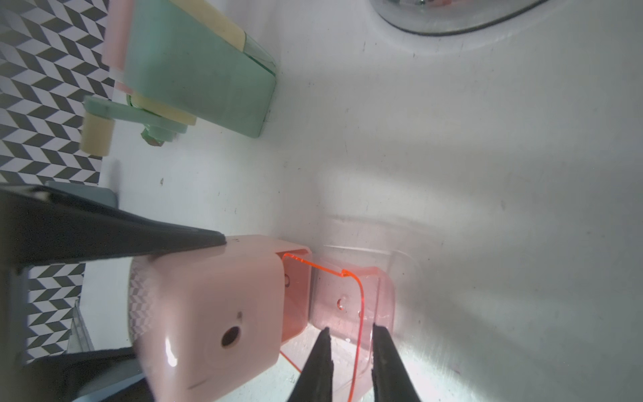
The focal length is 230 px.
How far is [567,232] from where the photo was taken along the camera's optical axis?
0.286 ft

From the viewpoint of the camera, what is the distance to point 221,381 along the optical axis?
9.0 cm

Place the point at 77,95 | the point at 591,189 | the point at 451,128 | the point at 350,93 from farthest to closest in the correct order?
the point at 77,95, the point at 350,93, the point at 451,128, the point at 591,189

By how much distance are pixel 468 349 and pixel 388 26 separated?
0.169 metres

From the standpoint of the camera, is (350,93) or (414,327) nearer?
(414,327)

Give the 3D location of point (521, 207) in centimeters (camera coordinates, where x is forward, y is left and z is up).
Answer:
(9.5, -8.0, 0.0)

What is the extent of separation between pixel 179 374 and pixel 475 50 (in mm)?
182

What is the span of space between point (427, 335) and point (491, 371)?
26 mm

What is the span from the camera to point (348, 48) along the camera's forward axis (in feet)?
0.498

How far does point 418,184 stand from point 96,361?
169mm

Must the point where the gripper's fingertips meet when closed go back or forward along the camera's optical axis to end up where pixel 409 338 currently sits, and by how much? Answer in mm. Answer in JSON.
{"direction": "forward", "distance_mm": 20}

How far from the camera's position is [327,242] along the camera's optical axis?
0.474ft

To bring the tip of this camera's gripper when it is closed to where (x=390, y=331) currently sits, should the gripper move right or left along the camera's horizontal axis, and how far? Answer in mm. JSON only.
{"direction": "right", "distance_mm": 26}

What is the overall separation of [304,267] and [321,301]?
0.86 inches

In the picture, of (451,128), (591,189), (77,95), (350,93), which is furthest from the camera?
(77,95)

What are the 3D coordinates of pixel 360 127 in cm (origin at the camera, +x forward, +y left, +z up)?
(14.0, -1.8, 4.6)

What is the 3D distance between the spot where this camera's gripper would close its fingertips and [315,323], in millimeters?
49

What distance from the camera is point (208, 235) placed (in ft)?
0.390

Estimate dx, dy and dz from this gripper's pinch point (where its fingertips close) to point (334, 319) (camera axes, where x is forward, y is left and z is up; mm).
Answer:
(37, 3, -10)

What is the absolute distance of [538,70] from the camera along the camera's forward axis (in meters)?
0.097

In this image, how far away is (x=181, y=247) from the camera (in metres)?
0.110

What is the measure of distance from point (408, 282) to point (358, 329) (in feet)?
0.122

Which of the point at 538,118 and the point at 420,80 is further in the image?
the point at 420,80

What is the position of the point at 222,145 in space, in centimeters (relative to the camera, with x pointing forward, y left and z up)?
(22.1, 10.7, 5.6)

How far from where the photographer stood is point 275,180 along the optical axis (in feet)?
0.579

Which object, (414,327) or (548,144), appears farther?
(414,327)

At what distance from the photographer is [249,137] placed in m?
0.185
